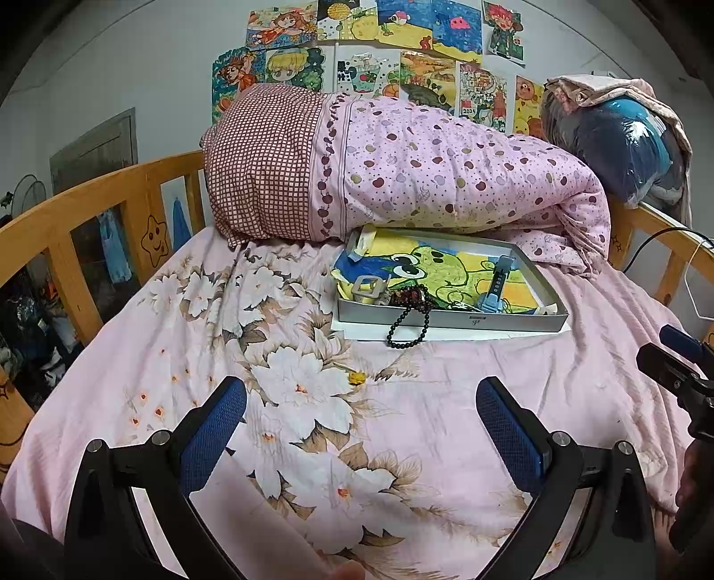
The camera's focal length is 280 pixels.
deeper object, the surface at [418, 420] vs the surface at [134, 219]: The surface at [134, 219]
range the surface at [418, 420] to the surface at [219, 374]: 20.7 centimetres
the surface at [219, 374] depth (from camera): 25.6 centimetres
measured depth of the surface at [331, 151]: 45.1 centimetres
